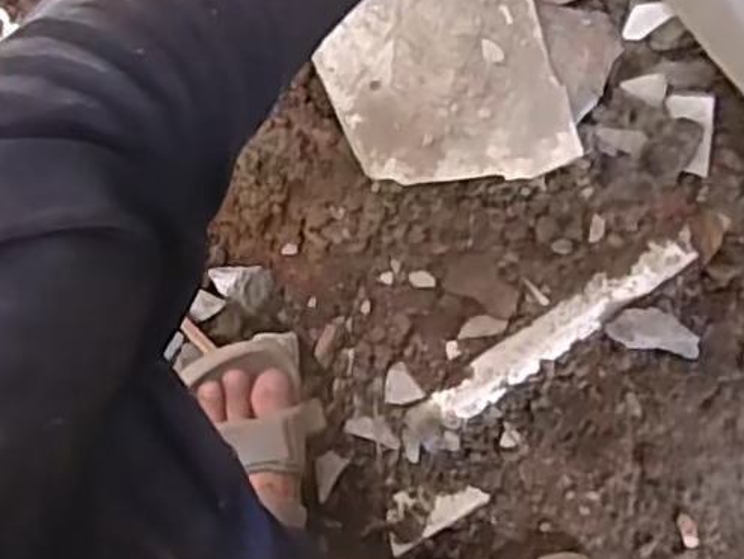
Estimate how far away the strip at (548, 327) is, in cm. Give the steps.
Edges: (439, 413), (686, 240)
True size ≈ 23.5 cm
Size in pixels = sqrt((686 - 439)^2 + (413 - 240)^2) = 302 px
Focal length ≈ 900 px
Depth = focal length * true size / size in pixels = 900 * 23.5 / 302 = 70.0 cm
